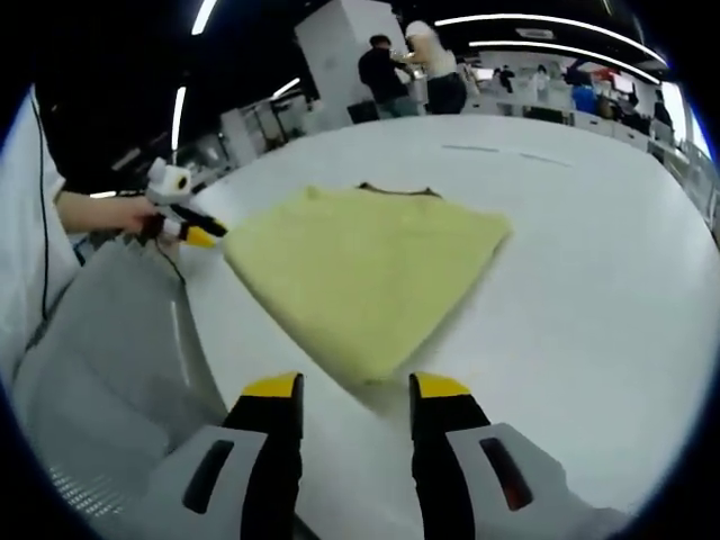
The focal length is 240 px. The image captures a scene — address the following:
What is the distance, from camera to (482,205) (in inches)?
9.59

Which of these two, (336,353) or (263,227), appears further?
(263,227)

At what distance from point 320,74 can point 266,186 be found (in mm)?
3161

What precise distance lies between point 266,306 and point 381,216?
15.8 centimetres

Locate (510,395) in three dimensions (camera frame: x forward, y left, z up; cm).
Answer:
(9.8, -8.5, -6.8)

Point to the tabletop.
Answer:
(585, 293)

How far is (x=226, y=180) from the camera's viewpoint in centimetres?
123.7

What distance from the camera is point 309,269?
0.224 m

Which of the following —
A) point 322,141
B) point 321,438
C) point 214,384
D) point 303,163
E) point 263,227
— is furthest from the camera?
point 322,141

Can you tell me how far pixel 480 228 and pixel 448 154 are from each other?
305mm

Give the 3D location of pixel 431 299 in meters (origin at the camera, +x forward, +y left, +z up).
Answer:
(0.153, -0.050, -0.019)

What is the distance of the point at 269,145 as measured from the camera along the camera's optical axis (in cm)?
480.7

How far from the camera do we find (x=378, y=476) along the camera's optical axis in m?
0.088

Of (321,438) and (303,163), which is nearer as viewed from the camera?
(321,438)

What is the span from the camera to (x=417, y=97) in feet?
6.723

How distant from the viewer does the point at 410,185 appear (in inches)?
13.29

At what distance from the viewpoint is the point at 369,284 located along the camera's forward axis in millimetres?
183

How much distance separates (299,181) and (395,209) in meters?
0.365
